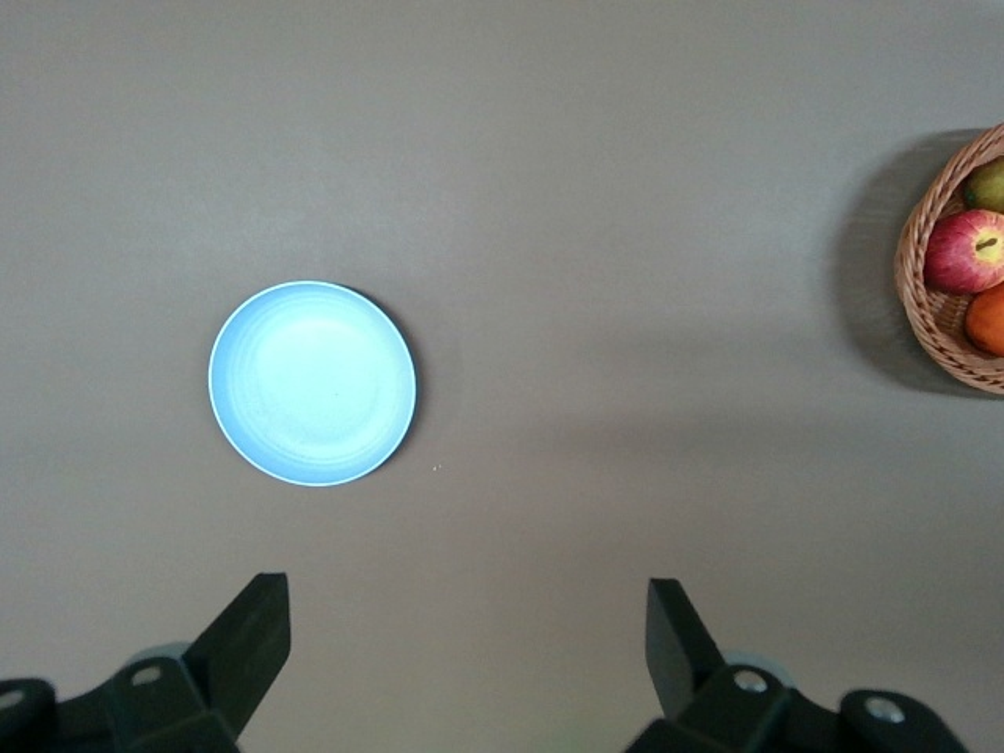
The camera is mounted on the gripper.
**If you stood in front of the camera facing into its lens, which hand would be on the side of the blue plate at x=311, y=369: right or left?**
Right.

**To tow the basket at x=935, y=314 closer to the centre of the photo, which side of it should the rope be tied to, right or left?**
Left.

